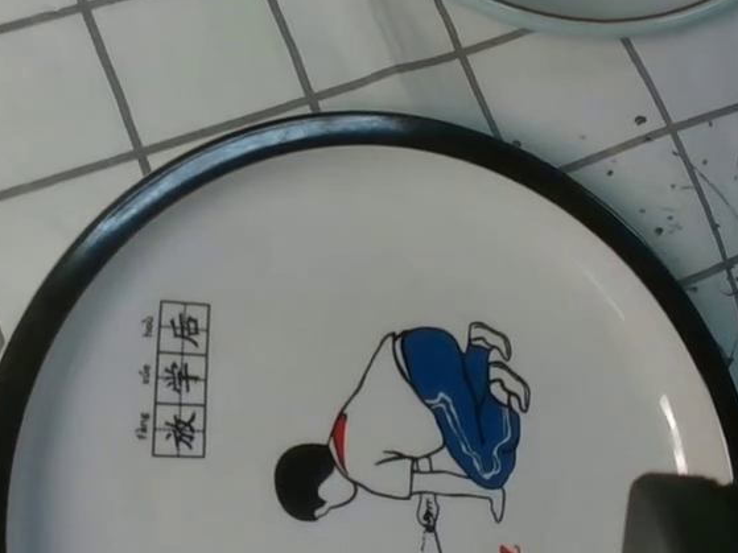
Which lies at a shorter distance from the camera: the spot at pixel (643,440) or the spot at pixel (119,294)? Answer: spot at pixel (119,294)
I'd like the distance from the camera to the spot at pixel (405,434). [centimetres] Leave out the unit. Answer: 29
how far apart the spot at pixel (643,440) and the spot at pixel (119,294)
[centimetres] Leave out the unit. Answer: 14
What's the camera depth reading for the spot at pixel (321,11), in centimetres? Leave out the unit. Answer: 31
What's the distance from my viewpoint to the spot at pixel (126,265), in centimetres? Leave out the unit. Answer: 27
